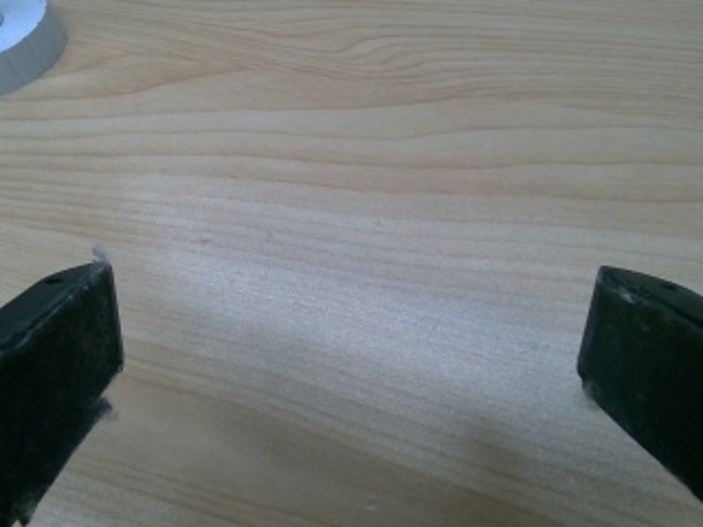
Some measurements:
Measured from the camera, point [240, 165] is 0.155m away.
Measured point to point, point [16, 203] and point [405, 420] are 0.138m apart.
Point [16, 203] has a depth from the camera of 0.146m.
